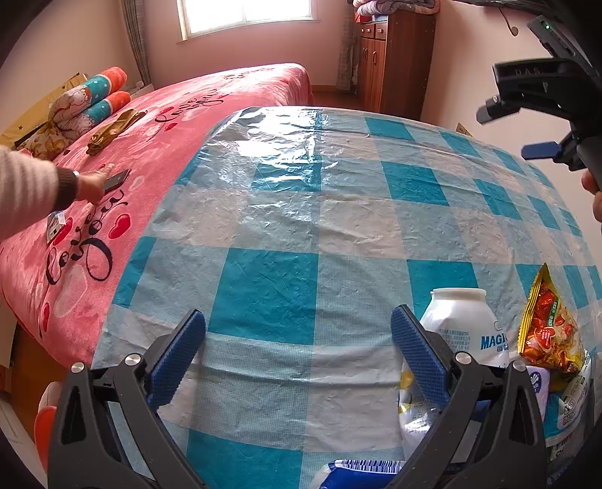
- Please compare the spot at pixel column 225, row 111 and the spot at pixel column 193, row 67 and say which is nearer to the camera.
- The spot at pixel column 225, row 111
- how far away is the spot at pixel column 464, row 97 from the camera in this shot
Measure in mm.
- 717 mm
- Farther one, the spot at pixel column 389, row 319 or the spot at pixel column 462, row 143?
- The spot at pixel column 462, row 143
